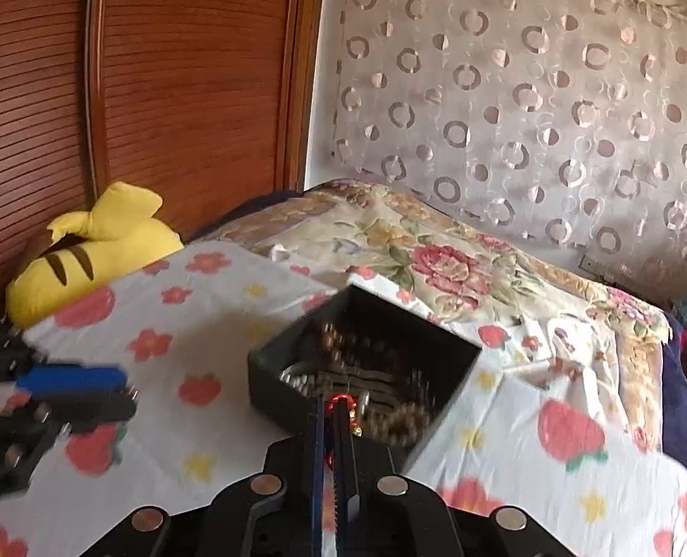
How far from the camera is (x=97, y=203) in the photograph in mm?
593

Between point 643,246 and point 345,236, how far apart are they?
1.609m

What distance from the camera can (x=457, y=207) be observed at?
2050 mm

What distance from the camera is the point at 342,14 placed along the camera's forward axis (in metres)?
1.842

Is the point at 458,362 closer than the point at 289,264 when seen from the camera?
Yes

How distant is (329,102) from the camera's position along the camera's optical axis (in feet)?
7.054

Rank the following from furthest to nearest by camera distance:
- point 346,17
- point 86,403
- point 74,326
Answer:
point 346,17, point 74,326, point 86,403

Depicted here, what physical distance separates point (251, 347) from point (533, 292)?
96.2 cm

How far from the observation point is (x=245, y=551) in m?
0.055

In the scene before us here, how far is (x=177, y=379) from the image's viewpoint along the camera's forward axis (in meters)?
0.290

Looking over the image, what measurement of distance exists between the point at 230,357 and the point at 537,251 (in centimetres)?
198.6

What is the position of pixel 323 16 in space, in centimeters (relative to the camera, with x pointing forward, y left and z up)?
(189.4, 10.2, 160.3)

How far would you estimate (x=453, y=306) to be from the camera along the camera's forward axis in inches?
36.12

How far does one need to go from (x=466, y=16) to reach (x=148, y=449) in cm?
214.6

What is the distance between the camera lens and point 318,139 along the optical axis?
2.300 meters

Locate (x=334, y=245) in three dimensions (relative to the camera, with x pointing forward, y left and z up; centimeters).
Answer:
(106.6, 2.6, 9.4)

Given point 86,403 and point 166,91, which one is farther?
point 166,91

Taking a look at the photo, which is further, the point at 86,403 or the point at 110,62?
the point at 110,62

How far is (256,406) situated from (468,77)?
1.978 metres

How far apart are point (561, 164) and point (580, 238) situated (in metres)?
0.405

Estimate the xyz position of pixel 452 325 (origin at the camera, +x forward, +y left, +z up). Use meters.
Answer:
(0.846, -0.253, -0.106)

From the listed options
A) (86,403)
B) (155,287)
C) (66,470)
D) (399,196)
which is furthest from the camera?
(399,196)

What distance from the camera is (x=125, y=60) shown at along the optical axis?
26.33 inches
